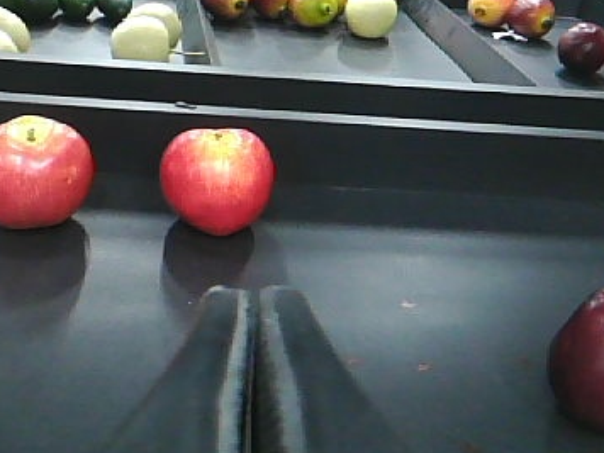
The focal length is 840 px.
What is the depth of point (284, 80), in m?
0.926
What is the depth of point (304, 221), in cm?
78.0
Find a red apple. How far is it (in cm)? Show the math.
Position in the image: (31, 167)
Edges: (32, 116), (32, 228)
Apparent size = 228 − 116 = 112 px
Actual size ≈ 9.6 cm
Distance from the camera = focal length × actual size / apparent size = 840 × 9.6 / 112 = 72.0 cm
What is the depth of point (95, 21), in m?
1.340
